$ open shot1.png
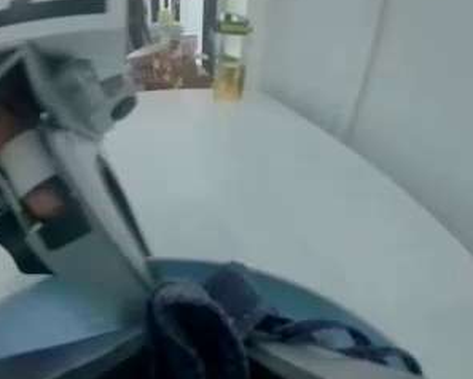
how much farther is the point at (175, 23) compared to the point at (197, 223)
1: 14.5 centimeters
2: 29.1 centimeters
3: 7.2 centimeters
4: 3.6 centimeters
2: 29.1 centimeters
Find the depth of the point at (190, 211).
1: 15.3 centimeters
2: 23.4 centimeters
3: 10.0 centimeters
2: 23.4 centimeters
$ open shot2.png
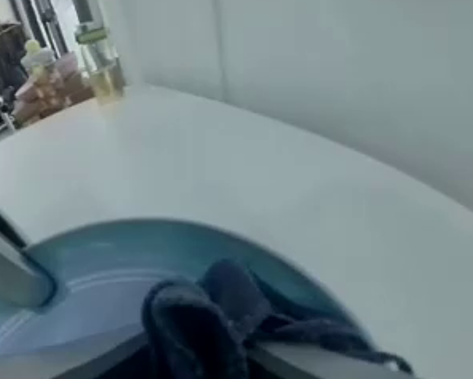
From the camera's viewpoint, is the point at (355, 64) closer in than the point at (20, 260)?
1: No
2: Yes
1: No
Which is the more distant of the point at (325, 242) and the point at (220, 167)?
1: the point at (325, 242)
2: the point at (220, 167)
2: the point at (220, 167)
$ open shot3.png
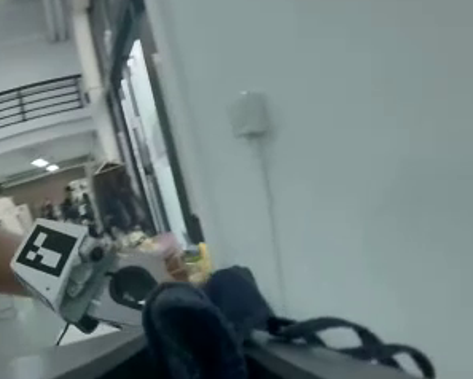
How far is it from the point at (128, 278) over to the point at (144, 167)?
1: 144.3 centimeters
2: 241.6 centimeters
2: 241.6 centimeters
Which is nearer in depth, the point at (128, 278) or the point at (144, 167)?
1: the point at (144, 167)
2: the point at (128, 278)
2: the point at (128, 278)
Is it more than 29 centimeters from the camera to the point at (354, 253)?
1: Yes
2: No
1: Yes
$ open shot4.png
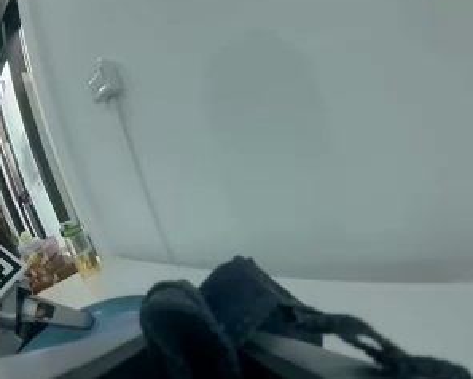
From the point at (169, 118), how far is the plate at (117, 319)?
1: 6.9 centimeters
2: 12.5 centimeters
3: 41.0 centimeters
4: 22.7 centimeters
3: 41.0 centimeters
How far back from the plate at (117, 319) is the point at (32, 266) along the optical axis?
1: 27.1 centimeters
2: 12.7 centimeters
1: 27.1 centimeters
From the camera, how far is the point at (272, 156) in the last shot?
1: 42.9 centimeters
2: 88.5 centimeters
1: 42.9 centimeters
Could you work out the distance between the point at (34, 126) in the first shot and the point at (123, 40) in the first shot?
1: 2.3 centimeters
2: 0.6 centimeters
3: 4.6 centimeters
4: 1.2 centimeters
3: 4.6 centimeters
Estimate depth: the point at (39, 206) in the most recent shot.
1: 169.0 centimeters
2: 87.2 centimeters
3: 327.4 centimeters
1: 169.0 centimeters
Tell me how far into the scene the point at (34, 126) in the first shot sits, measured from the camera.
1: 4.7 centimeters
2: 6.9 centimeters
2: 6.9 centimeters
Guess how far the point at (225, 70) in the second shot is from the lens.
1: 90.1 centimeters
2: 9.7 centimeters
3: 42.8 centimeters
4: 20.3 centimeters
3: 42.8 centimeters
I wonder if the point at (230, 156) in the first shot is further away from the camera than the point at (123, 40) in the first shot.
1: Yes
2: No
1: Yes
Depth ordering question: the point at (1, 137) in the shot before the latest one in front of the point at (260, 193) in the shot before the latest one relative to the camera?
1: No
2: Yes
1: No
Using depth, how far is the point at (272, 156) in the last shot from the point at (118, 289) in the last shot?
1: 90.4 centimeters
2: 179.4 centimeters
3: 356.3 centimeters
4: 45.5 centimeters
4: 45.5 centimeters
